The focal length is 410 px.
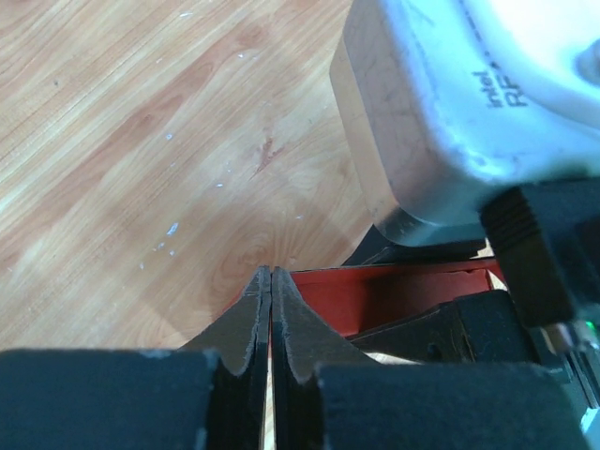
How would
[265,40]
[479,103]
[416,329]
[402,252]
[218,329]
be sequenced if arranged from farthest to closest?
[265,40]
[402,252]
[416,329]
[218,329]
[479,103]

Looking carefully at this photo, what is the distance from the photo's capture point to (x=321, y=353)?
7.6cm

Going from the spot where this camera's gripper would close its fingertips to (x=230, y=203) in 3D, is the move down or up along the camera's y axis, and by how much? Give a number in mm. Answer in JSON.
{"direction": "up", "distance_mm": 31}

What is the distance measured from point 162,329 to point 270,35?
192mm

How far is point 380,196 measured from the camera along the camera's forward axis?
0.06 meters

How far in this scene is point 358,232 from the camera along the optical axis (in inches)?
10.76

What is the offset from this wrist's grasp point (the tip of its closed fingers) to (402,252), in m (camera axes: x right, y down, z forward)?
(0.051, -0.008, 0.012)

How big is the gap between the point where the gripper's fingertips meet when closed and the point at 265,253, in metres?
0.10

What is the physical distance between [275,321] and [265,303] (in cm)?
1.3

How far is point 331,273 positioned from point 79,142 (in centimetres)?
15.4

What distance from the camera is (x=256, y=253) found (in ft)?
0.81

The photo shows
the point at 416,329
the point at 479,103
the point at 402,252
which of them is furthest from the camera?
the point at 402,252

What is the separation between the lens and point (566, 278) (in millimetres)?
44

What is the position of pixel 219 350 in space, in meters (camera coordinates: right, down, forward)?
(-0.015, 0.024, 0.076)

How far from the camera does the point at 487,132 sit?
47 mm

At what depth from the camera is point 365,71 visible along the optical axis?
6.1cm

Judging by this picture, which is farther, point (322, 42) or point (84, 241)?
point (322, 42)

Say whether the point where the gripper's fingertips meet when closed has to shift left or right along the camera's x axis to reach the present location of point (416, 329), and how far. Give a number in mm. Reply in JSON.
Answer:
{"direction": "right", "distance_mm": 51}

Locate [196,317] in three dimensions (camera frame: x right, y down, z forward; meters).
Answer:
(-0.060, 0.054, 0.231)

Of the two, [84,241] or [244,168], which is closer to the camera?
[84,241]

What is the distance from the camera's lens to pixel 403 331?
0.488 feet

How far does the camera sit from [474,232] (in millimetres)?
63

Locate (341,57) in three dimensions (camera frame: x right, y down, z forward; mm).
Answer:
(7, -28, 69)

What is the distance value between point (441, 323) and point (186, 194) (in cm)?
16.1

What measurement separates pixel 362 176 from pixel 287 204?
190 millimetres

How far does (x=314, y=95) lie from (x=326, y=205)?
0.07 m

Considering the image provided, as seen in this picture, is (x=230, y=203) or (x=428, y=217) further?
(x=230, y=203)
